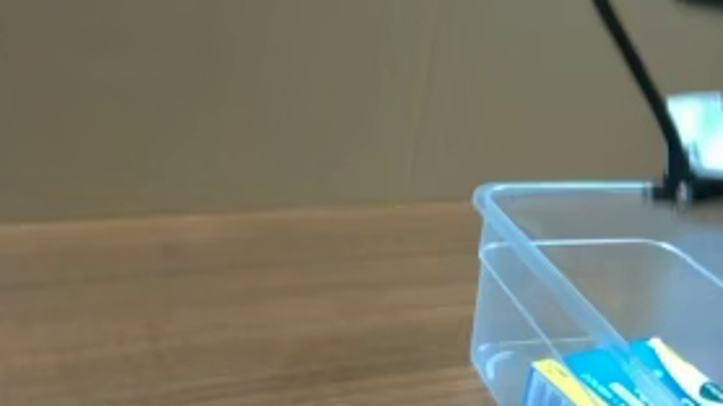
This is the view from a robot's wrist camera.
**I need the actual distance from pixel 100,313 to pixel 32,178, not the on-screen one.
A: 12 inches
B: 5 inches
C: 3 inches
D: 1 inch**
B: 5 inches

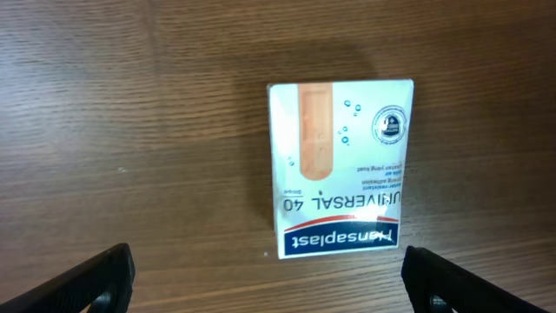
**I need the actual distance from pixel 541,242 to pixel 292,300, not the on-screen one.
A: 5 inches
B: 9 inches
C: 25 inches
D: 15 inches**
B: 9 inches

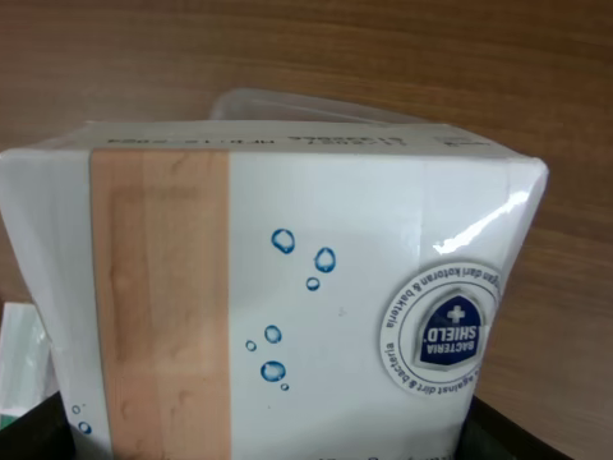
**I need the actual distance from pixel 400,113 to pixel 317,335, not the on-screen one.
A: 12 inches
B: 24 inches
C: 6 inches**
A: 12 inches

